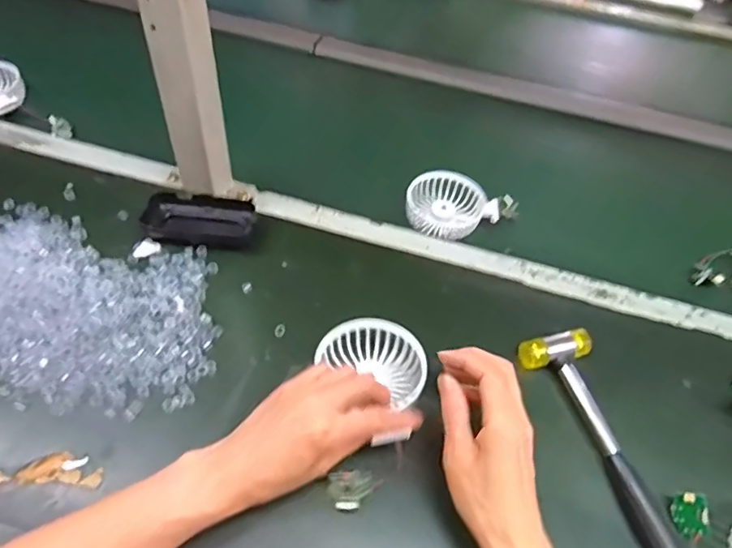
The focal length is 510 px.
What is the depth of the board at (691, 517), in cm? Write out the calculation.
Edge pixels: (689, 491), (690, 541)
Physical size ~ 3.9 cm
Size in the image = sqrt((690 - 689)**2 + (541 - 491)**2) = 50 px
Distance = focal length * physical size / size in the image = 510 * 3.9 / 50 = 39.8 cm
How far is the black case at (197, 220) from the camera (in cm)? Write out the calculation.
Edge pixels: (141, 215), (254, 224)
Physical size ~ 11.7 cm
Size in the image = sqrt((254 - 141)**2 + (224 - 215)**2) = 113 px
Distance = focal length * physical size / size in the image = 510 * 11.7 / 113 = 52.8 cm
